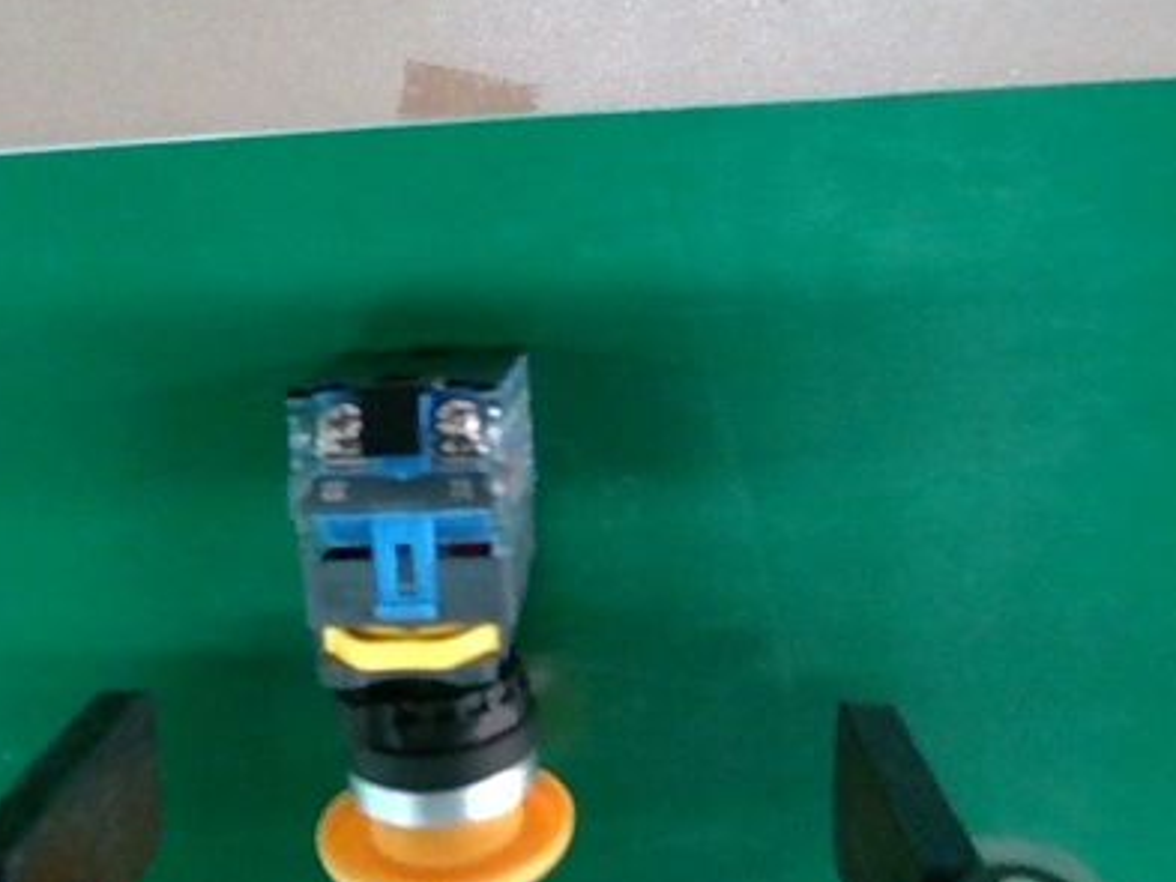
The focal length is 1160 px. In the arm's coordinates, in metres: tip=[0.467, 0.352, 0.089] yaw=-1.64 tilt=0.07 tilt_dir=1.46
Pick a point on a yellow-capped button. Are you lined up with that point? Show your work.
Yellow-capped button: at (420, 605)
Spot straight below the gripper: (506, 731)
Gap right in the picture ≈ -0.011 m
Gap up in the picture ≈ 0.022 m
Picture right, in the arm's axes = (cos(yaw), sin(yaw)) = (cos(-1.64), sin(-1.64)) = (-0.069, -0.998)
Picture up, in the arm's axes = (-sin(yaw), cos(yaw)) = (0.998, -0.069)
Move = gap right × picture right + gap up × picture up = -0.011 × (-0.069, -0.998) + 0.022 × (0.998, -0.069) = (0.023, 0.009) m
New position = tip + move = (0.467, 0.352) + (0.023, 0.009) = (0.490, 0.361) m
Distance to move = √(0.023² + 0.009²) = 0.025 m
Lined up (within 0.02 m)? 0.025 ≥ 0.02, so no
